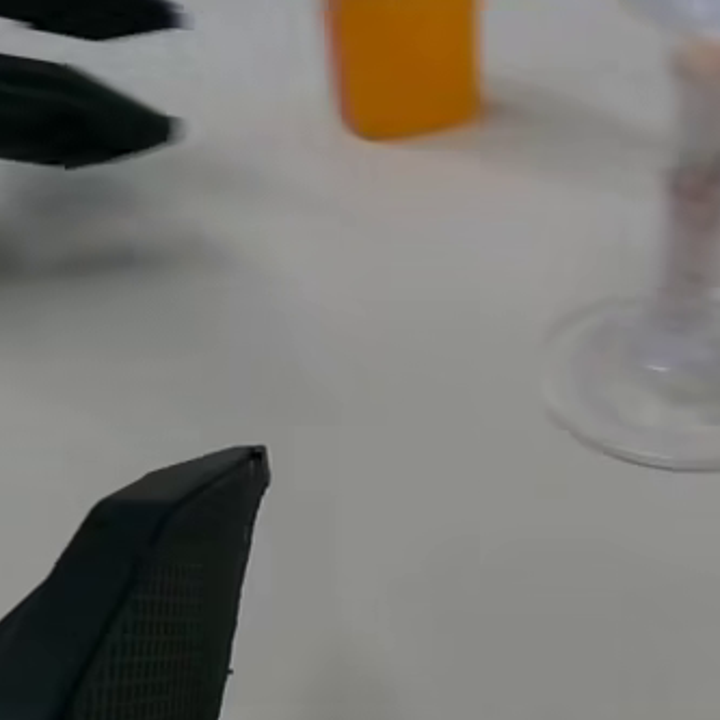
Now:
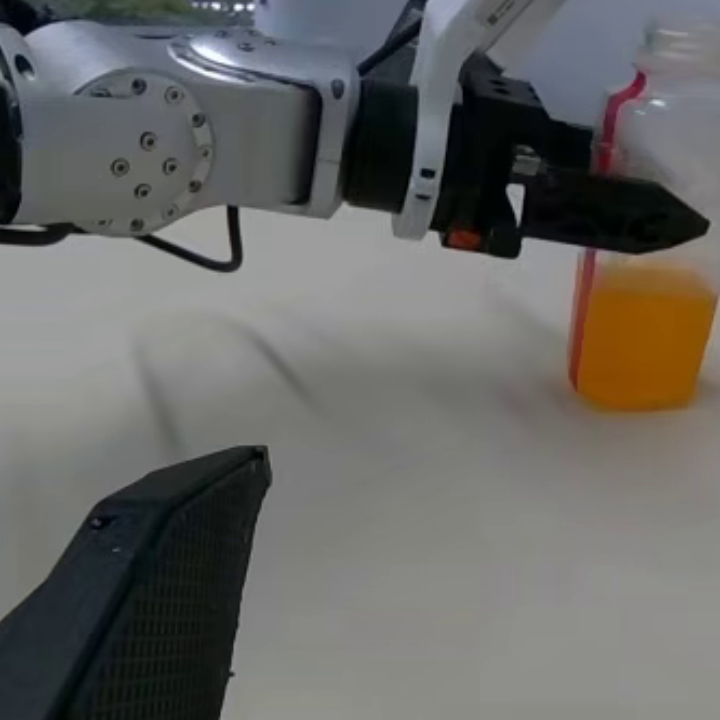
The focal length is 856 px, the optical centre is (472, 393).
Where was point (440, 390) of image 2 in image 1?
[199, 154]
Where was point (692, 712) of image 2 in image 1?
[481, 367]
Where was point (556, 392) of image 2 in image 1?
[331, 136]
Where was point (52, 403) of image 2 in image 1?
out of view
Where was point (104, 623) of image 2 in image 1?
on the gripper
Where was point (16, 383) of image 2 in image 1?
out of view
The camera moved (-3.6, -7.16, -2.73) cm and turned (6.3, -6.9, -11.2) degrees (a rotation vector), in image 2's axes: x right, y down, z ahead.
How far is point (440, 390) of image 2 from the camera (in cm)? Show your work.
In image 1: (199, 154)
Lens distortion: small
With the camera's turn undone = (199, 154) rotated by (-6.3, 6.9, 11.2) degrees = (353, 222)
Parallax in y = 222 - 390 = -168 px
Pixels from centre = 222 - 393 = -171 px
Depth = (focal length * move down - pixels from centre * move ahead) / parallax = (856 * (-7.16) - (-171) * (-2.73)) / (-168) = (-6128.96 - 466.83) / (-168) = -6595.79 / (-168) = 39.3 cm
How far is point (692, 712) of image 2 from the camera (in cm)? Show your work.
In image 1: (481, 367)
Lens distortion: small
With the camera's turn undone = (481, 367) rotated by (-6.3, 6.9, 11.2) degrees = (580, 473)
Parallax in y = 473 - 712 = -239 px
Pixels from centre = 473 - 393 = 80 px
Depth = (focal length * move down - pixels from centre * move ahead) / parallax = (856 * (-7.16) - 80 * (-2.73)) / (-239) = (-6128.96 - (-218.4)) / (-239) = -5910.56 / (-239) = 24.7 cm
